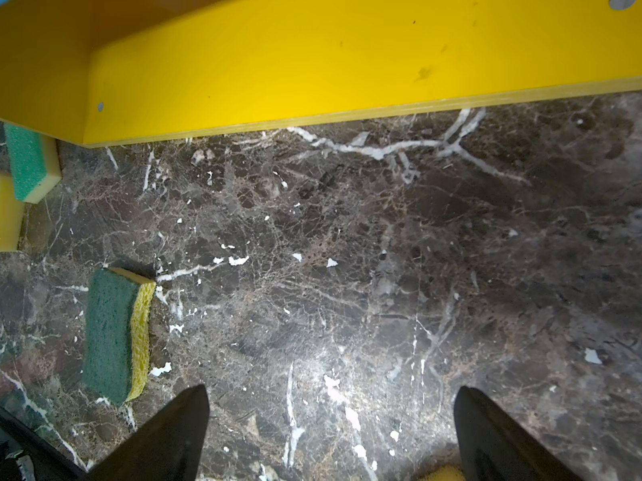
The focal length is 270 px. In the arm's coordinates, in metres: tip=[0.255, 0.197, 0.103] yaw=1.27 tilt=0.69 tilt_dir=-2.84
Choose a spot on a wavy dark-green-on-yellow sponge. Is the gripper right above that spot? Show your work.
Wavy dark-green-on-yellow sponge: at (116, 359)
Spot straight below the gripper: (385, 342)
Gap right in the picture ≈ -0.248 m
Gap up in the picture ≈ -0.032 m
Picture right, in the arm's axes = (cos(yaw), sin(yaw)) = (cos(1.27), sin(1.27)) = (0.296, 0.955)
Picture up, in the arm's axes = (-sin(yaw), cos(yaw)) = (-0.955, 0.296)
Move = gap right * picture right + gap up * picture up = -0.248 * (0.296, 0.955) + (-0.032) * (-0.955, 0.296) = (-0.043, -0.246) m
New position = tip + move = (0.255, 0.197) + (-0.043, -0.246) = (0.212, -0.049) m
Distance to move = sqrt((-0.043)^2 + (-0.246)^2) = 0.250 m
Lined up (within 0.02 m)? 0.250 >= 0.02, so no
